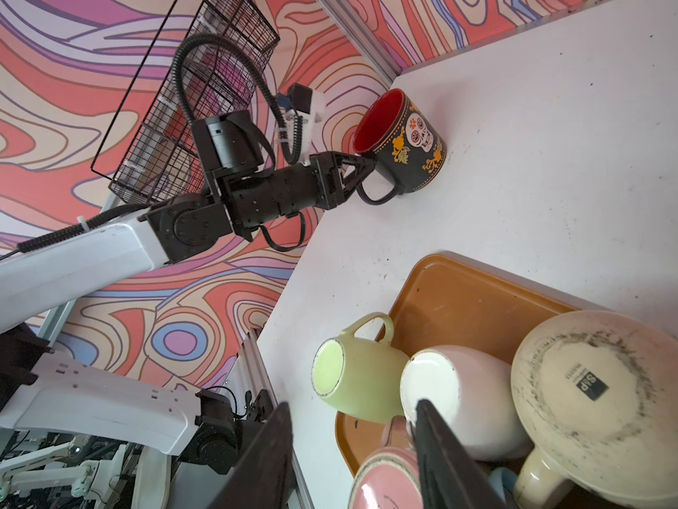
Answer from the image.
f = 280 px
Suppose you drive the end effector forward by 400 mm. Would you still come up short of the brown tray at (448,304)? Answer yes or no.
No.
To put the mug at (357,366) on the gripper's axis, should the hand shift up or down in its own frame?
For pointing at the mug at (357,366), the required vertical shift in the gripper's frame is down.
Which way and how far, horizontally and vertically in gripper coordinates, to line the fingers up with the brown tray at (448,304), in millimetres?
Aligning the claw with the brown tray at (448,304) in the tool frame takes 116 mm to the right and 118 mm down.
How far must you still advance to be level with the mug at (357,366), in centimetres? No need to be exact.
The remaining forward travel before the fingers are even with the mug at (357,366) is 16 cm.
